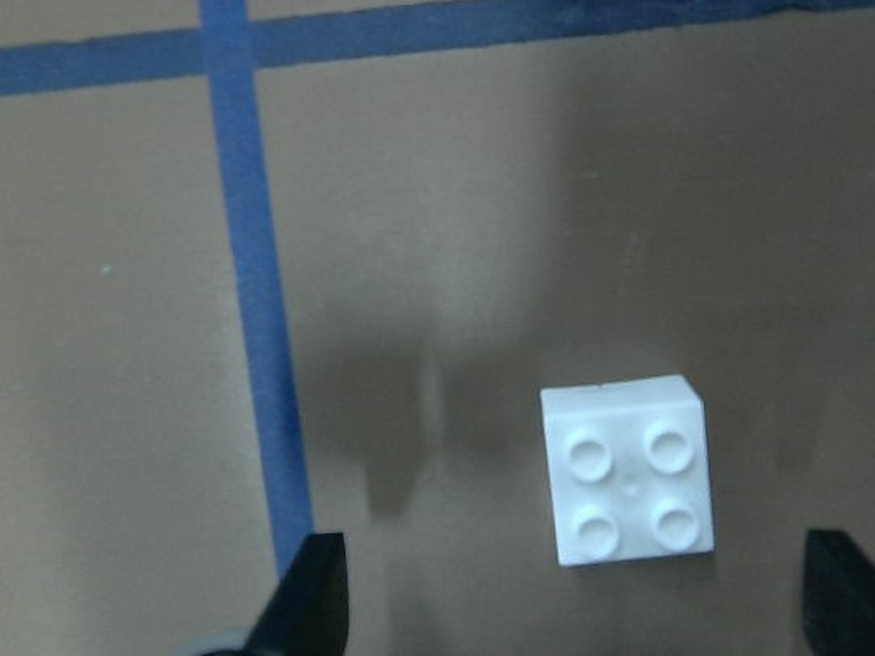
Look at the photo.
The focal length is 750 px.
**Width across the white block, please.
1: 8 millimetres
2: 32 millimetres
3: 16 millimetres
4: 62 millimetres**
2: 32 millimetres

